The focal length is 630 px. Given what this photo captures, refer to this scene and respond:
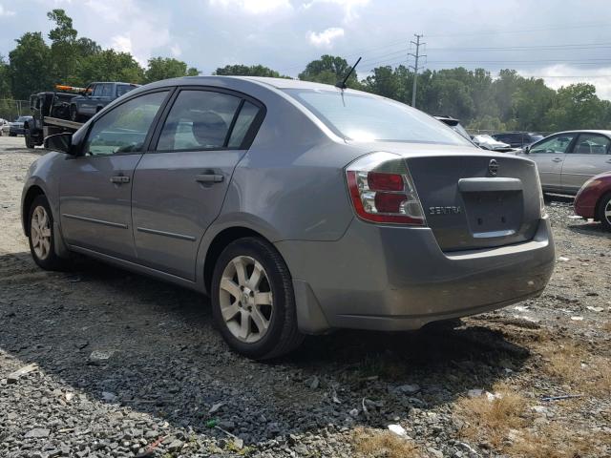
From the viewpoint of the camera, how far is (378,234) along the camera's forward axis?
307 centimetres

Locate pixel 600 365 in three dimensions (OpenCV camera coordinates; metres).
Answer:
(1.76, 0.82, 3.74)

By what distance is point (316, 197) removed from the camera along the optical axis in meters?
3.23

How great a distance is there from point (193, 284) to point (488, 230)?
184 cm

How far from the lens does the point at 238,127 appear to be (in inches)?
153

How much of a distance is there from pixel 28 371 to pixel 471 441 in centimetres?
236

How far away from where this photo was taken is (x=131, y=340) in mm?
3963

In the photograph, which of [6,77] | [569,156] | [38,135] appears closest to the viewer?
[569,156]

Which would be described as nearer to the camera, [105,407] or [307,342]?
[105,407]

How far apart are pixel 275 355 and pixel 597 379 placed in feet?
5.97

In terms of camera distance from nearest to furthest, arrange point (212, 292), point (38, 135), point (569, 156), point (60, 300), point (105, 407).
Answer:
point (105, 407) < point (212, 292) < point (60, 300) < point (569, 156) < point (38, 135)

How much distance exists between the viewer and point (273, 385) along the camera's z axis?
3.33m

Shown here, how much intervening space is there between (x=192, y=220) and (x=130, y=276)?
6.60ft

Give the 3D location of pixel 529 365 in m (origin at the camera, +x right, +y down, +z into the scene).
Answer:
(1.33, 0.81, 3.72)

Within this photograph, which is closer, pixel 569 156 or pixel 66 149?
pixel 66 149

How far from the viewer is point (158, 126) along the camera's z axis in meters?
4.43

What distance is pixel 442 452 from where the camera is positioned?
2732 millimetres

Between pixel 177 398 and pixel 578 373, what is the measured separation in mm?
2264

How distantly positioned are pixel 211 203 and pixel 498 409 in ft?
6.45

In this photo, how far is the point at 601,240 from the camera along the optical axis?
8.55 meters

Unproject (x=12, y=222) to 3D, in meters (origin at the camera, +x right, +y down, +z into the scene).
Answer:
(-3.75, -0.08, 8.02)

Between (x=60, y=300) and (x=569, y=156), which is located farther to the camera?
(x=569, y=156)

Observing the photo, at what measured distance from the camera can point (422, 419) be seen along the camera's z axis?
3.01 m
